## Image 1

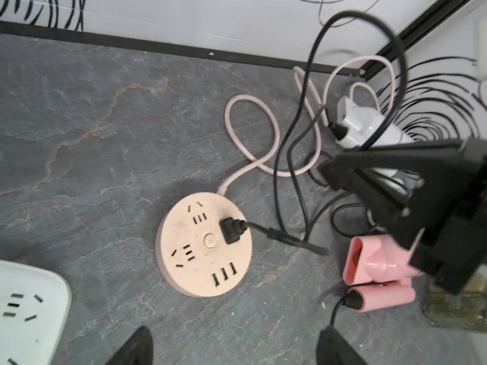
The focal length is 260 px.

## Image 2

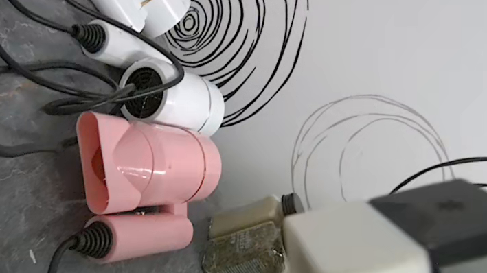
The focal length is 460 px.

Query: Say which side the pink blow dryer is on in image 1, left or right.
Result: Right
